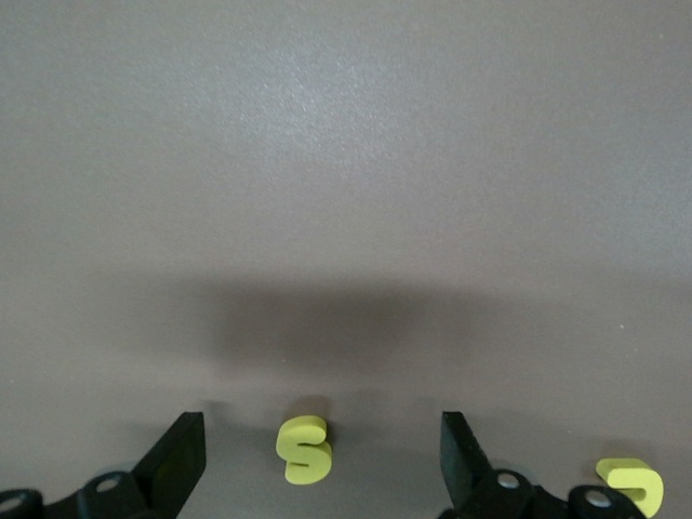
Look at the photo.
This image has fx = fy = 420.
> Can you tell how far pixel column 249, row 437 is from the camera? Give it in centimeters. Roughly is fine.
16 centimeters.
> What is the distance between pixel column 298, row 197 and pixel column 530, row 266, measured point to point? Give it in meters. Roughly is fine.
0.09 meters.
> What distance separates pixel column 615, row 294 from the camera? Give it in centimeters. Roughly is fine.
16 centimeters.
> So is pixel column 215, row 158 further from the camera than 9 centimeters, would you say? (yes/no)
Yes.
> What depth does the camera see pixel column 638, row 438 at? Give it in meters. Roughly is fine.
0.17 meters.
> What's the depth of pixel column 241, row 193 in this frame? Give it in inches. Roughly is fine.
6 inches.
